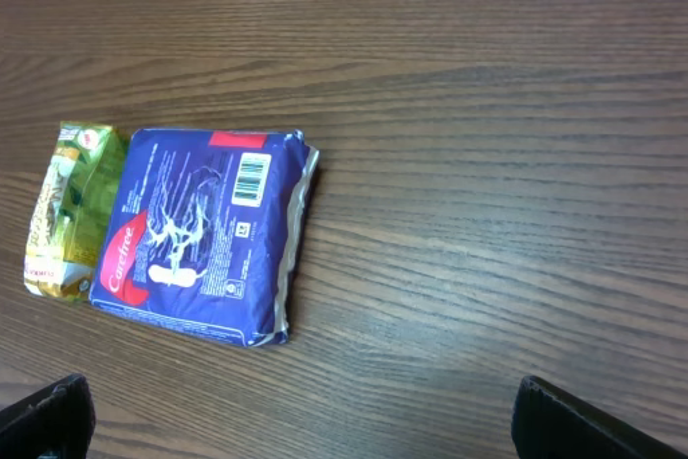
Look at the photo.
- camera-to-packet at (204, 228) distance (cm): 25.7
- width of the packet at (204, 228) (cm): 12.2
- the barcode at (252, 175) observed depth (cm): 25.8
